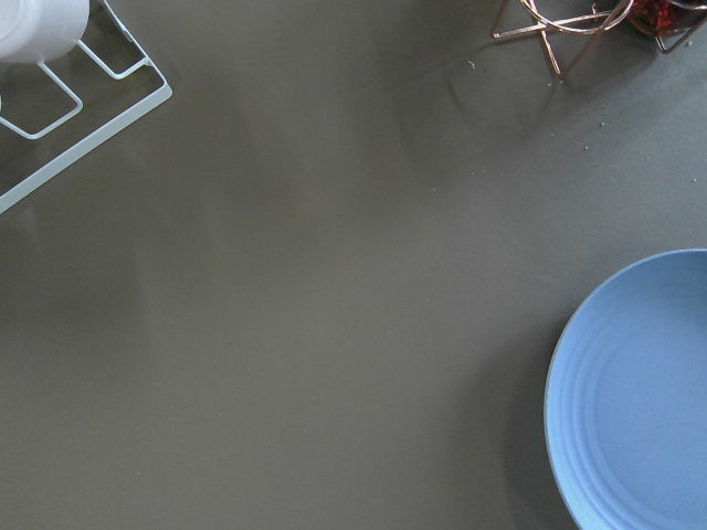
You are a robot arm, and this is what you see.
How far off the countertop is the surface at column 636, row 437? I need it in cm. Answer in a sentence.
Its height is 0.0 centimetres.
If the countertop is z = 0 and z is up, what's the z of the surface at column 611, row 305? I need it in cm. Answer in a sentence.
Its height is 1.7 centimetres.
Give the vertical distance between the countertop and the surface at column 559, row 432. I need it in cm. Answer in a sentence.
It's 1.7 centimetres up.
